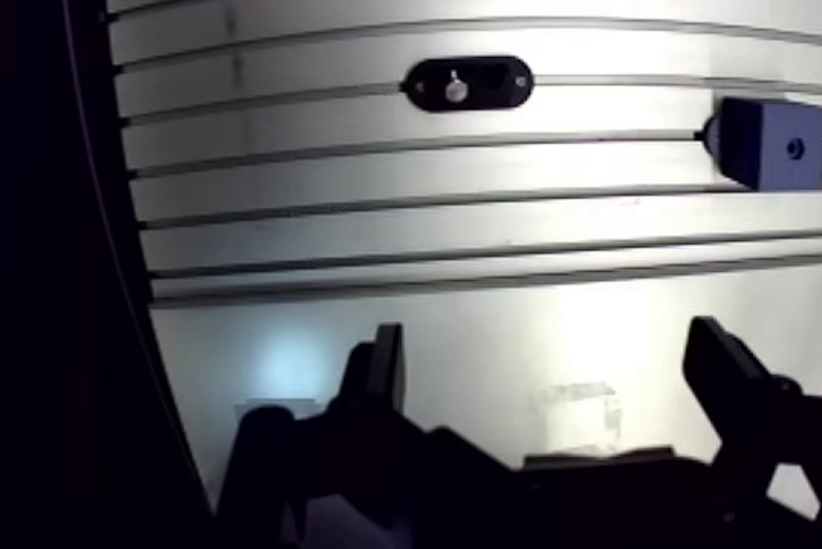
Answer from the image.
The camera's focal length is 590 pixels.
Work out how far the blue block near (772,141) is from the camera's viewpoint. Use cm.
It's roughly 42.2 cm from the lens.
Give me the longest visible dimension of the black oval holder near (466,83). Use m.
I'd put the black oval holder near (466,83) at 0.110 m.
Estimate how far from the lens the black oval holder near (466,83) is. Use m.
Looks like 0.459 m.
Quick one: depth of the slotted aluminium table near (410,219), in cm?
Roughly 50.9 cm.
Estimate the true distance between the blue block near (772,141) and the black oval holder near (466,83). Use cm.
approx 25.9 cm
